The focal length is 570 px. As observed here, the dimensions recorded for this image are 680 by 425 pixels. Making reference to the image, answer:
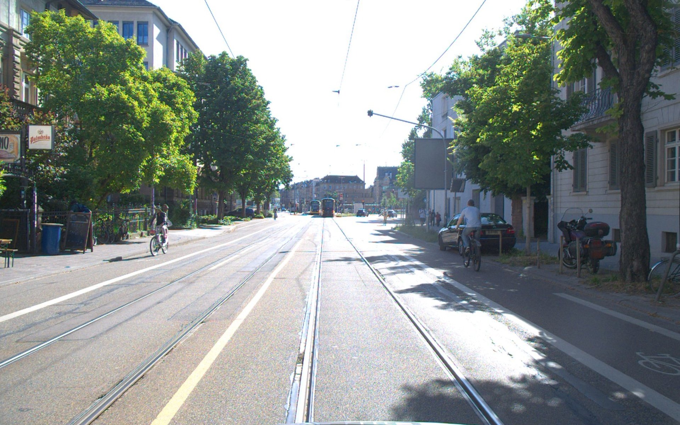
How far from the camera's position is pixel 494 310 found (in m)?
8.62

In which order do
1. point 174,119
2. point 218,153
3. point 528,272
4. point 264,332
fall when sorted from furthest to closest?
point 218,153 > point 174,119 > point 528,272 > point 264,332

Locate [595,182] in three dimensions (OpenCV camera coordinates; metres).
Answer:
(9.55, -0.95, 21.82)

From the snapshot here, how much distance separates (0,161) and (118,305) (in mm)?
13072

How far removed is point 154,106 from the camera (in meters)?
25.8

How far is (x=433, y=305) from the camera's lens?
908 cm

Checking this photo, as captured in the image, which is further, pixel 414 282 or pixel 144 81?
pixel 144 81

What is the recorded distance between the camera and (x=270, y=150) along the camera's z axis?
192ft

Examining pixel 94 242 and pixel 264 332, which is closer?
pixel 264 332

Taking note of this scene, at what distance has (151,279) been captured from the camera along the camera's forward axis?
12696 millimetres

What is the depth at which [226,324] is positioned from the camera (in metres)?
7.51

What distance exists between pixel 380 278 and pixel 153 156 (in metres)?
17.3

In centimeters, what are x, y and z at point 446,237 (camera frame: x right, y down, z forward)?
(407, 108, 2305)

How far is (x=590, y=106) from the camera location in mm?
22126

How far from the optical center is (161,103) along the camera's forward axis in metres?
29.1

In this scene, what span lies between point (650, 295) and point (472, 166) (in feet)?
69.9

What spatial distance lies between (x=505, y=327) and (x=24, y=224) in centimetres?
1806

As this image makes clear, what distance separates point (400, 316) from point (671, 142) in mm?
13265

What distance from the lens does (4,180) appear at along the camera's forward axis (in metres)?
16.1

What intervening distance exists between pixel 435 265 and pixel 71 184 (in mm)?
14925

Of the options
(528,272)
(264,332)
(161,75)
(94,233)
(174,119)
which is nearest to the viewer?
(264,332)

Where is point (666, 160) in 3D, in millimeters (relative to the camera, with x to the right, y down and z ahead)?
(9817, -1415, 17497)
